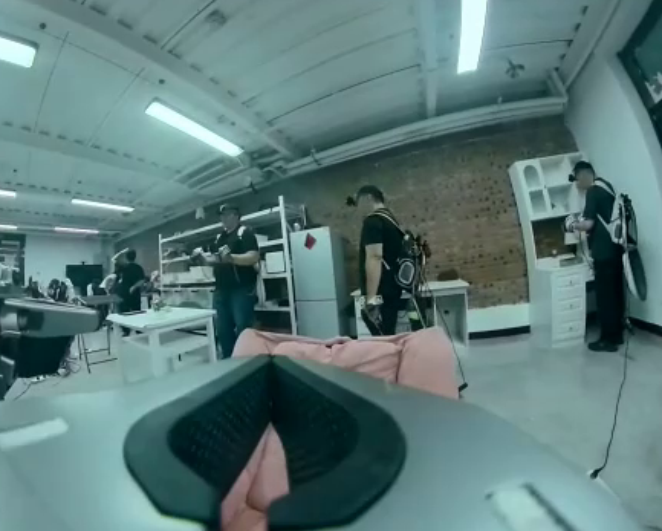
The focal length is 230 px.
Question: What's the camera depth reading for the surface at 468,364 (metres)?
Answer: 1.98 m

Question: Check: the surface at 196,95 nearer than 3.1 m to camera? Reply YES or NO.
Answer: YES

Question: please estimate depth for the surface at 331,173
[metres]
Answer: 3.15 m

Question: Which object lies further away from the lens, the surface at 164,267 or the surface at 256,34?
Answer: the surface at 164,267

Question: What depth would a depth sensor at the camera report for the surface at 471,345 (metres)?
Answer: 2.41 m

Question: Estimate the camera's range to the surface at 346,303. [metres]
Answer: 2.88 m

